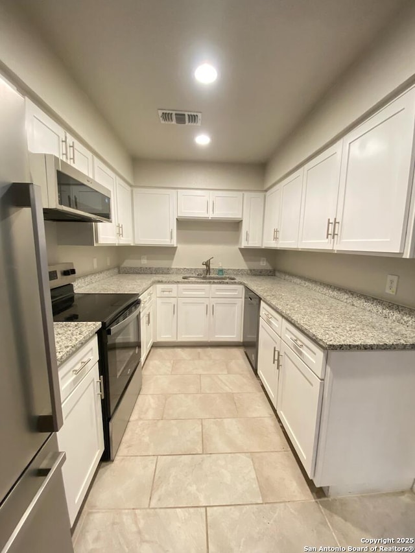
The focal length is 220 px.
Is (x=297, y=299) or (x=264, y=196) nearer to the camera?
(x=297, y=299)

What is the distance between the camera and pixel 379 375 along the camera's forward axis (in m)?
1.15

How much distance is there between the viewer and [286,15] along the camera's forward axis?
1.13m

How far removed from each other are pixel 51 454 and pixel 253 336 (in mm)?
1995

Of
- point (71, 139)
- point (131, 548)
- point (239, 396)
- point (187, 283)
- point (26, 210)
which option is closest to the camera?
point (26, 210)

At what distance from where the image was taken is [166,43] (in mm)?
1309

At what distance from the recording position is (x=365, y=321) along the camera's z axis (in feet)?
4.66

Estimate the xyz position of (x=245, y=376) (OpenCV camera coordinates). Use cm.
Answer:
(41, 109, 239)

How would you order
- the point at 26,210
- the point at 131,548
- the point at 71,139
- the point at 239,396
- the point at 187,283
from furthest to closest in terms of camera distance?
the point at 187,283 > the point at 239,396 > the point at 71,139 > the point at 131,548 > the point at 26,210

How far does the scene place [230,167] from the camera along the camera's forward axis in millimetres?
3141

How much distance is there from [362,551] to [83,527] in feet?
4.49

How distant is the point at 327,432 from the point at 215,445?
0.80 m

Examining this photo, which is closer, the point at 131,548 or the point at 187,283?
the point at 131,548

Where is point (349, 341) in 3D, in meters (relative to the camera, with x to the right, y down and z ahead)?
(0.72, 0.33, 1.11)

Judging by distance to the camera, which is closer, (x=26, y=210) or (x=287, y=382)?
(x=26, y=210)

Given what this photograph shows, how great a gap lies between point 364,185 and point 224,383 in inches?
80.8

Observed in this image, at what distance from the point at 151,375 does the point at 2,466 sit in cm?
198

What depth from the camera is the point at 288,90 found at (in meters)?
1.67

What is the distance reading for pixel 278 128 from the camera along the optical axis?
2199 mm

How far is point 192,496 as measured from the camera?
4.10 feet

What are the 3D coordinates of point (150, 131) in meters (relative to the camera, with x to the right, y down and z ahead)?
(-0.60, -1.52, 2.31)

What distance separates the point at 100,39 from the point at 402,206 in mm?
1924

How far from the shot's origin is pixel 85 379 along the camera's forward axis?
45.6 inches
